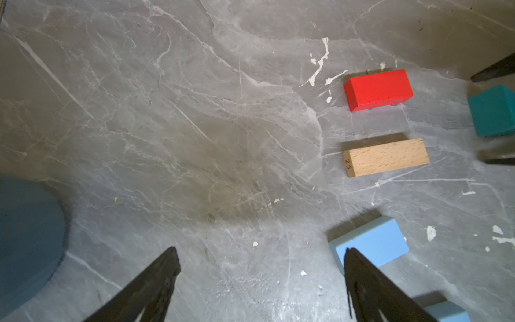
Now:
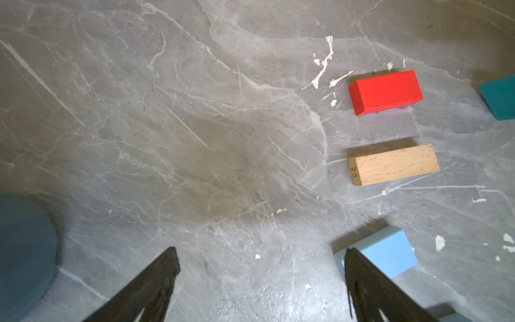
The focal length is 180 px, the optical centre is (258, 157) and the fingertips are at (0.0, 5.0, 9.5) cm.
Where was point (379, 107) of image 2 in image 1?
[372, 103]
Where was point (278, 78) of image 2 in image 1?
[277, 76]
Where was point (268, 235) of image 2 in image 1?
[266, 223]
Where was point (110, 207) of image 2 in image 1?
[116, 194]
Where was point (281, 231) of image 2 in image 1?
[278, 220]
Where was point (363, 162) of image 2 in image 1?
[356, 154]
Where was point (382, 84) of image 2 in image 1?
[374, 82]
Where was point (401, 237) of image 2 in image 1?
[393, 227]
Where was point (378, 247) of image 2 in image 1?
[371, 235]
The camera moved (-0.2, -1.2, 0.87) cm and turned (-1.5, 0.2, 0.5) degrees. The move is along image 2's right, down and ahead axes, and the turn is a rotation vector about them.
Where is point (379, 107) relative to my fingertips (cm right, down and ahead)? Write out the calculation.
Match in image 1: (372, 103)
Lens distortion: small
Corrected for the turn = (372, 103) rotated by (1.5, -0.2, -0.5) degrees = (372, 97)
Parallax in y = 97 - 107 = -10 px
Pixels from centre = 97 - 157 = -60 px
Depth = (focal length · move down - pixels from centre · move ahead) / parallax = (180 · (-1.2) - (-60) · 0.87) / (-10) = (-216 - (-52.2)) / (-10) = -163.8 / (-10) = 16.4 cm
Right of the camera ≈ 11.1 cm
Down from the camera ≈ -4.3 cm
From the fingertips = (right, down, depth) - fingertips = (11.1, -4.3, 16.4) - (0.0, 5.0, 9.5) = (11.1, -9.3, 6.9) cm
Would closing now pinch that exact spot? no
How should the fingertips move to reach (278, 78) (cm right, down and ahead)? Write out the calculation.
Match in image 1: (277, 76)
Lens distortion: small
Corrected for the turn = (277, 76) rotated by (1.5, -0.2, -0.5) degrees = (276, 70)
Parallax in y = 70 - 78 = -8 px, too small to triangulate
Depth ≈ 18.5 cm
Right of the camera ≈ 2.1 cm
Down from the camera ≈ -7.6 cm
From the fingertips = (right, down, depth) - fingertips = (2.1, -7.6, 18.5) - (0.0, 5.0, 9.5) = (2.1, -12.6, 9.0) cm
Would closing now pinch that exact spot? no
